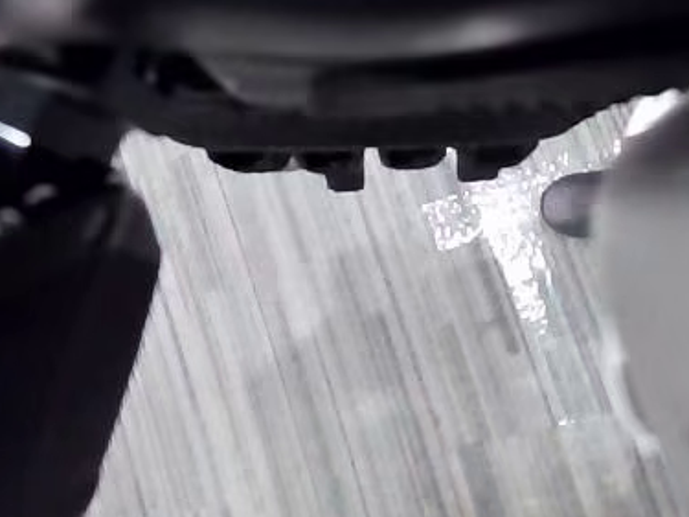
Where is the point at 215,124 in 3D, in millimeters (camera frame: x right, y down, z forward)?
(-14, -14, 60)

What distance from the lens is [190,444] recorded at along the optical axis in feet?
2.185

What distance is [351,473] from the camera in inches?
25.24

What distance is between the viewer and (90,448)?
64mm

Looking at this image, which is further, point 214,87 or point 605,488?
point 605,488

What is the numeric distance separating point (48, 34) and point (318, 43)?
2.2cm

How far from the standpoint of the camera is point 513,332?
61.1cm

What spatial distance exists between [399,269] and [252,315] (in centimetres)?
18.2

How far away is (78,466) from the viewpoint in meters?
0.063

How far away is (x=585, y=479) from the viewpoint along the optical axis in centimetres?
60.1

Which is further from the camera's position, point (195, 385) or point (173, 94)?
point (195, 385)

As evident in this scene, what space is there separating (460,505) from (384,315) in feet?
0.744

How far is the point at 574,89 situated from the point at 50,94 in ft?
0.157

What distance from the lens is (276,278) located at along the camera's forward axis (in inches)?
25.54

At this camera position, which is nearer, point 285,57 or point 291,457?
point 285,57

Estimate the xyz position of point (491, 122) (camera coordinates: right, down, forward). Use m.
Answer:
(0.016, -0.015, 0.063)

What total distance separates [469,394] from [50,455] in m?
0.601

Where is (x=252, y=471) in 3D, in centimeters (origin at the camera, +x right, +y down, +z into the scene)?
(-11.1, 25.8, 65.7)

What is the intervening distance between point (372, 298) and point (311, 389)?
0.129 m

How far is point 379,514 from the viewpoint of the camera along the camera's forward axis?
63.7cm

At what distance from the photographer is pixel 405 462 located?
0.631 metres
